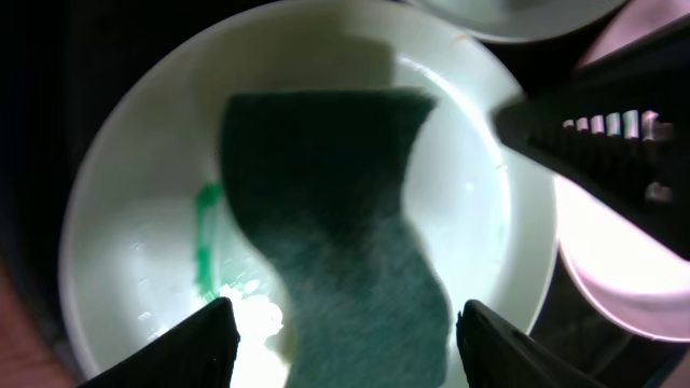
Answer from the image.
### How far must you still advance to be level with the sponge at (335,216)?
I'd say 1.1 in.

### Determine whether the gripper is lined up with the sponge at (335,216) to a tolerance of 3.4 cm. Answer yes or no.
yes

